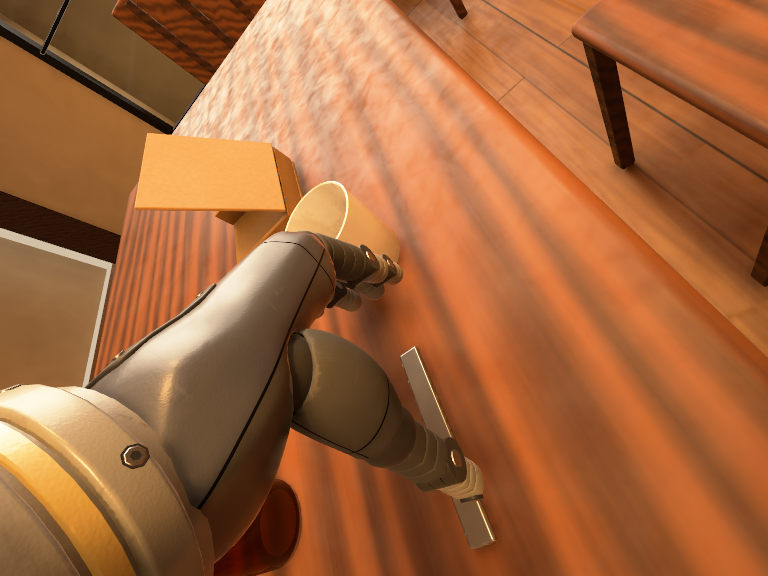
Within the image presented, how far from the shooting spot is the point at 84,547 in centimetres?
4.8

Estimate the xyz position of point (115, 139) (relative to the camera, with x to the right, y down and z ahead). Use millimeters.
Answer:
(-2086, -1154, 2805)

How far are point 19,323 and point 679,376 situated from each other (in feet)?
15.374

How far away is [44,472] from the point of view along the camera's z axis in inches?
1.96

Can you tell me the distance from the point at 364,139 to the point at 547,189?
0.236 meters

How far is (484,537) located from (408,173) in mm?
294

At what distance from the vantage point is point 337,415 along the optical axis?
0.099 meters

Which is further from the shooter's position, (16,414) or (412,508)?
(412,508)

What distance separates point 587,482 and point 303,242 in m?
0.188

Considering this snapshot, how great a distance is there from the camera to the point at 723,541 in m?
0.153

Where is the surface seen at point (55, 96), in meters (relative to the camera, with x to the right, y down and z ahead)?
(-2.269, -1.322, 2.493)

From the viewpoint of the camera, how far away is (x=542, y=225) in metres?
0.249

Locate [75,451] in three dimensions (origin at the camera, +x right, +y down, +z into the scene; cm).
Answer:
(-4.6, 2.4, 5.3)

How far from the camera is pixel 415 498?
24.3cm

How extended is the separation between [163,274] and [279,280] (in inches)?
27.87

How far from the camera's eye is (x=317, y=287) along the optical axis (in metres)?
0.120

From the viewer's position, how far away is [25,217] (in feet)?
9.941

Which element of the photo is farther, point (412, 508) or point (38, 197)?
point (38, 197)

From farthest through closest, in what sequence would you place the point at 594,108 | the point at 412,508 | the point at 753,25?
the point at 594,108, the point at 753,25, the point at 412,508

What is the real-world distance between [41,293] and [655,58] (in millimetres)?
4894

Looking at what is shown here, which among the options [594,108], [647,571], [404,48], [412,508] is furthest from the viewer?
[594,108]

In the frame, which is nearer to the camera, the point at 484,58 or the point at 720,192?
the point at 720,192

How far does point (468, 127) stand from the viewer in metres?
0.322
